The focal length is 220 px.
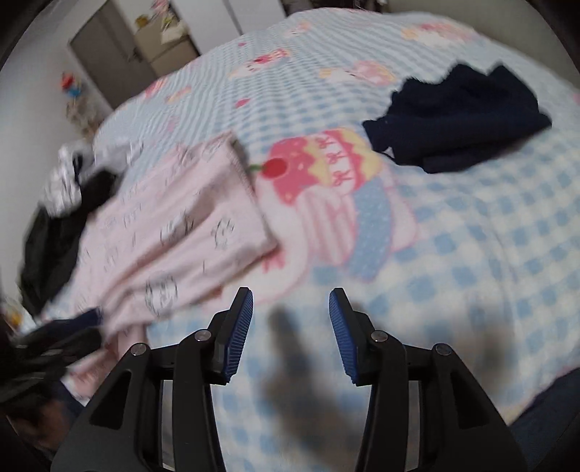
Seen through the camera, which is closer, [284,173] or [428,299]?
[428,299]

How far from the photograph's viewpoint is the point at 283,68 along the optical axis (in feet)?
1.50

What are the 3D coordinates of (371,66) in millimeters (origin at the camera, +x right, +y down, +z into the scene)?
(169, -346, 331)

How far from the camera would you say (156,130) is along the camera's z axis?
1.691 feet

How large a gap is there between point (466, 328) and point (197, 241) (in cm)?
23.8

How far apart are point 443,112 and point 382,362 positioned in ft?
0.80

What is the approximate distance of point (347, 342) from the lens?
0.08m

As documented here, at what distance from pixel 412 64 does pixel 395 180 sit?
331 millimetres

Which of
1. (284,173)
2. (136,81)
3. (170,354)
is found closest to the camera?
(170,354)

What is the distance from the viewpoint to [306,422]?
0.347ft

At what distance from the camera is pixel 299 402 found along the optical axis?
114 millimetres

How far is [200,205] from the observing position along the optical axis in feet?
0.79

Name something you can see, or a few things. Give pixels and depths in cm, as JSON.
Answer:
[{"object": "dark navy garment", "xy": [460, 116], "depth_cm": 15.0}]

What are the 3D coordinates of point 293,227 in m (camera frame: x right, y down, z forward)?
(0.005, -0.008, 0.186)

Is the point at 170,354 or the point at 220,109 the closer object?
the point at 170,354

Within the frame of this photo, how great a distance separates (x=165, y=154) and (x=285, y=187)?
321mm

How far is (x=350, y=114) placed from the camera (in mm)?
269

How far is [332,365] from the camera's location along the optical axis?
12.0 centimetres
